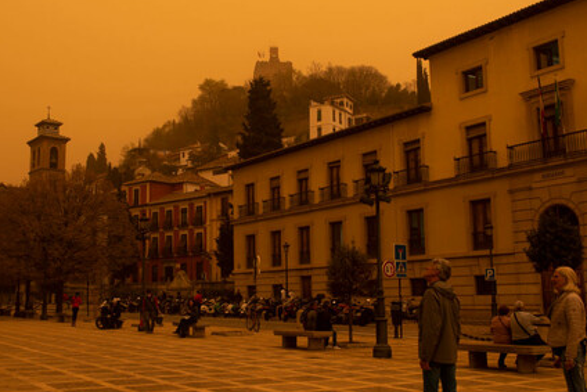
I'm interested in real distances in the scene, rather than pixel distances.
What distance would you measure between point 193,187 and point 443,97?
140 ft

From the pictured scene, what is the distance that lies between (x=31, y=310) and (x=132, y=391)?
110 feet

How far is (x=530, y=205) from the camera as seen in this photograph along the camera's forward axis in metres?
29.9

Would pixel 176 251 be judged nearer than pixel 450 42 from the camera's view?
No

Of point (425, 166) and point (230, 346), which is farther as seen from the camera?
point (425, 166)

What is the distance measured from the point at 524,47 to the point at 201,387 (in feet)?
84.1

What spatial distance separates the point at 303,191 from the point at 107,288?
27174 mm

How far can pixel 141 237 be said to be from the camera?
26085mm

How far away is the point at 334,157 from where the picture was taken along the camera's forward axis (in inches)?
1644

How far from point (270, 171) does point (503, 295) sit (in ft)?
68.5

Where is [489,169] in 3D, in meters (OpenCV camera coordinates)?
(9.11, -1.23, 31.76)

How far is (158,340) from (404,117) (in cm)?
2094

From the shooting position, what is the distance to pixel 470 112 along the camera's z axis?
33.4 m

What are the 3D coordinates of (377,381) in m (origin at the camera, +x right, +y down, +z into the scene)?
(1.38, 3.07, 11.29)

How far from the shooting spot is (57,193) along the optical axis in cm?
3879

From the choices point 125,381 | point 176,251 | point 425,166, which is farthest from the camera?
point 176,251

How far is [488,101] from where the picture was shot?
32510 mm

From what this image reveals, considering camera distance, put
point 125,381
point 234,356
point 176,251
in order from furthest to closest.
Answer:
point 176,251
point 234,356
point 125,381

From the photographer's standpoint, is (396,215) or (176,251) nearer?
(396,215)

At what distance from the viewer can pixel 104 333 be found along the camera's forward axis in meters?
24.6

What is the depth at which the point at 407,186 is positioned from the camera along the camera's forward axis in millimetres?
36412

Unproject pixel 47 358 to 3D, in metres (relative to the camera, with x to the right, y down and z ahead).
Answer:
(-5.46, 3.60, 14.99)

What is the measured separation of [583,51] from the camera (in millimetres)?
28682
